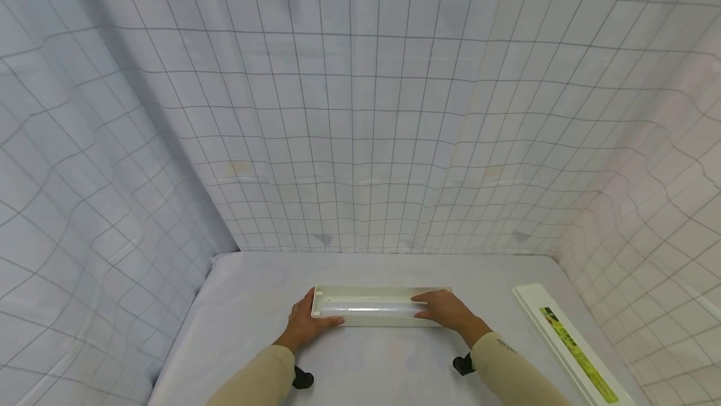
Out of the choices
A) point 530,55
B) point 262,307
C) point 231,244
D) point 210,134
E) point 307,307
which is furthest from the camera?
point 231,244

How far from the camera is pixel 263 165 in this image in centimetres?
59.0

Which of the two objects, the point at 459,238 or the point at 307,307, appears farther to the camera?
the point at 459,238

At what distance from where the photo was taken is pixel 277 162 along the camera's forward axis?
1.912 ft

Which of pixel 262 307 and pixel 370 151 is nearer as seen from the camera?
pixel 370 151

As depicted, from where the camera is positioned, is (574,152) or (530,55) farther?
(574,152)

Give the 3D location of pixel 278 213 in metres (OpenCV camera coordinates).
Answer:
(-0.242, 0.028, 0.696)

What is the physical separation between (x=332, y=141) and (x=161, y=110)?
0.32 metres

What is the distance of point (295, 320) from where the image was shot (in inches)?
23.40

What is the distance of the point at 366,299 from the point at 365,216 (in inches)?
9.13

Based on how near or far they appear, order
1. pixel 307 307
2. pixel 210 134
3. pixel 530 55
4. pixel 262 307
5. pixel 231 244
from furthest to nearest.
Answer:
pixel 231 244, pixel 262 307, pixel 307 307, pixel 210 134, pixel 530 55

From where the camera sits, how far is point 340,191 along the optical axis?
649mm

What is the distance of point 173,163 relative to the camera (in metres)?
0.58

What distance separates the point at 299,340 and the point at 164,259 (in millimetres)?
340

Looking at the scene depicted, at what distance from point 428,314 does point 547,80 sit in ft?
1.87

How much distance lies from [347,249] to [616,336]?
68.7 centimetres

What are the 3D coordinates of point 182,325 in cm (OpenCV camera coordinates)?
(-44.2, 31.7, 63.0)

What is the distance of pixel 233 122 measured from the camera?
518 mm

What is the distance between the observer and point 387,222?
729 mm

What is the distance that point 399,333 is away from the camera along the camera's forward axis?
24.48 inches

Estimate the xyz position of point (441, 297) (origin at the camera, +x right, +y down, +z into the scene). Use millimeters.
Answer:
(151, 228, 587)

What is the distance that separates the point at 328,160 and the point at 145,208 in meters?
0.36

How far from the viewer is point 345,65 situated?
0.46 m
